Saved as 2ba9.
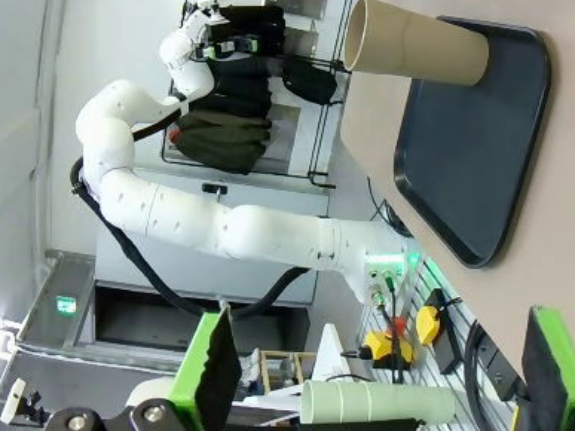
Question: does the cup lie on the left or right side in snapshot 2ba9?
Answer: right

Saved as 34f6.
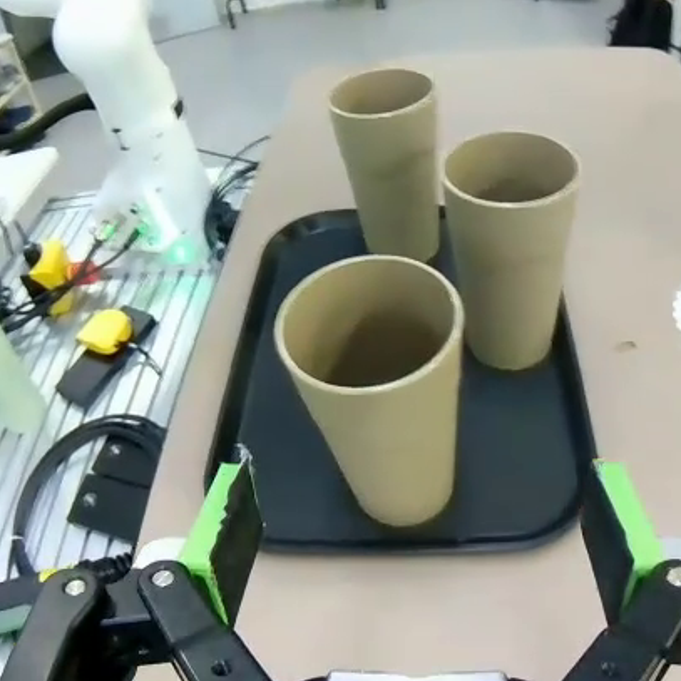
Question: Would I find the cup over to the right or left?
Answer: right

